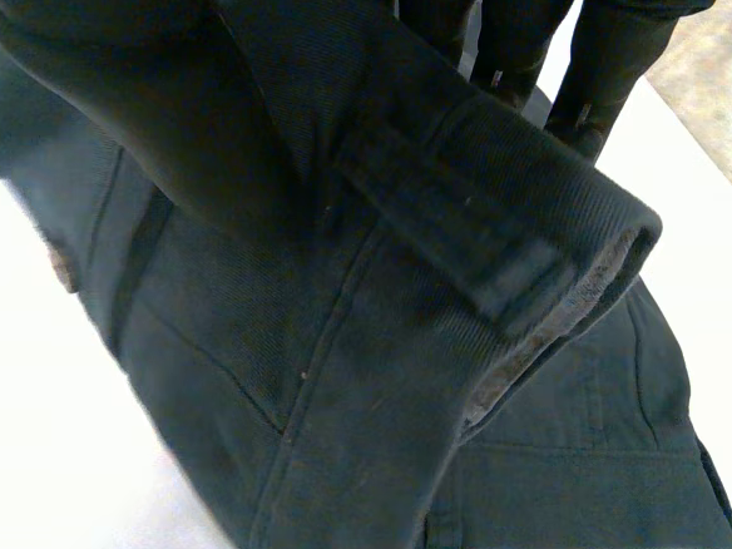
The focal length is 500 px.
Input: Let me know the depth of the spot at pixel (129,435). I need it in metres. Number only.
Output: 0.287
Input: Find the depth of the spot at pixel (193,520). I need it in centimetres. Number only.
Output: 28.1
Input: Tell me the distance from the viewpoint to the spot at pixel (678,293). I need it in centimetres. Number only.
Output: 43.8
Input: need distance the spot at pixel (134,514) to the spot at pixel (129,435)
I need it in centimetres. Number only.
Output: 4.2
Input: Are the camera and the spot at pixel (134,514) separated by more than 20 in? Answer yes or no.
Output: No
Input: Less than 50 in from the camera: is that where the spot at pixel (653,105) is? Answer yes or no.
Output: Yes
